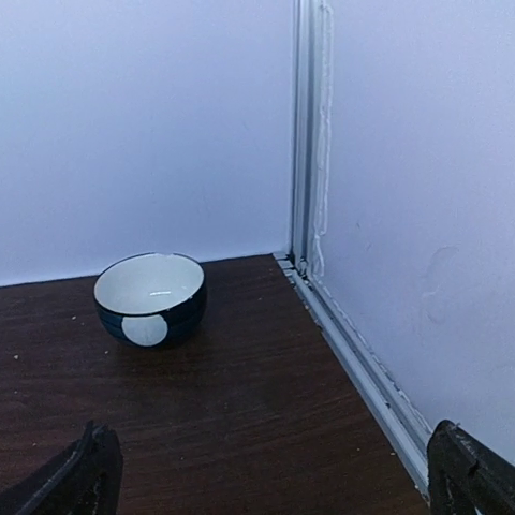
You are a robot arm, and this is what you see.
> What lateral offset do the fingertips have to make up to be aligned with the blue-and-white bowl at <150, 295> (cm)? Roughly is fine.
To line the gripper up with the blue-and-white bowl at <150, 295>, it needs to move 13 cm left.
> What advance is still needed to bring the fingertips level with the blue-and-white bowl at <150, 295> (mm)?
The remaining forward travel before the fingers are even with the blue-and-white bowl at <150, 295> is 263 mm.
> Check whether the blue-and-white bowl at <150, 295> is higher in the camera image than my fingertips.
Yes.
